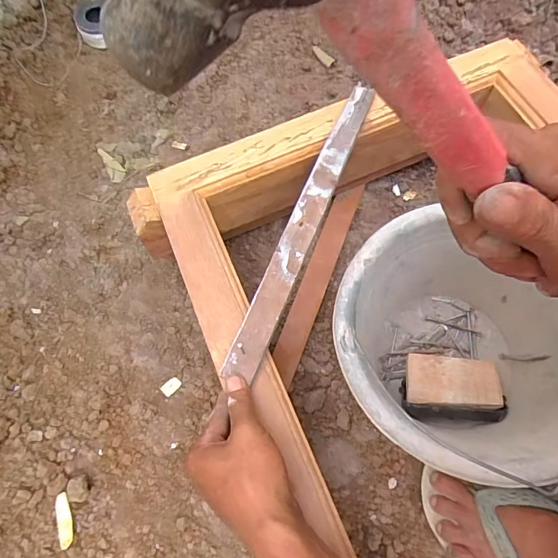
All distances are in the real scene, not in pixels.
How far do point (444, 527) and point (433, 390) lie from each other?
0.14 meters

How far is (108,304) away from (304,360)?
0.28m

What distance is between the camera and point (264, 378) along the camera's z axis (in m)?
0.41

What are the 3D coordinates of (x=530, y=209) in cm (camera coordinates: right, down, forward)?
(10.8, -3.0, 18.4)

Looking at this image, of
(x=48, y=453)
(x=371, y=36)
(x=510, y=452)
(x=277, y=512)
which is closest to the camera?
(x=371, y=36)

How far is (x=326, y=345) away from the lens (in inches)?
22.43

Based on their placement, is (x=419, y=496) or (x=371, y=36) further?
(x=419, y=496)

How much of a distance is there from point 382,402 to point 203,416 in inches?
9.90

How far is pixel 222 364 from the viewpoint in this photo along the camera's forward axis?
1.346ft

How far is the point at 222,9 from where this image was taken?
0.11 metres

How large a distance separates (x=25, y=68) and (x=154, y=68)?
837 mm

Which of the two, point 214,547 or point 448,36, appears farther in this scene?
point 448,36

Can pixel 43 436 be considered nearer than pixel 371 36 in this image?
No

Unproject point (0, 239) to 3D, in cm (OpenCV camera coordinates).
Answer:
(-42.0, -6.0, 64.7)

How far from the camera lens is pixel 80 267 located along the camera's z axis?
626mm

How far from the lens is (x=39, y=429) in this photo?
52.5cm

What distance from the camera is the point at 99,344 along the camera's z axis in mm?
566

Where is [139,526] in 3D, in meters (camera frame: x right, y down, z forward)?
(-0.154, 0.275, 0.474)

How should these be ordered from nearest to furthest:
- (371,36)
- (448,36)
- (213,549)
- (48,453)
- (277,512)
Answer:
1. (371,36)
2. (277,512)
3. (213,549)
4. (48,453)
5. (448,36)

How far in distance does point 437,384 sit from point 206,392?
281 mm

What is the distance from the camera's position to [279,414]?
394 mm

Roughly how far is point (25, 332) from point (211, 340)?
328 millimetres

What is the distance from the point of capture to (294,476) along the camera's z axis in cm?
36.7
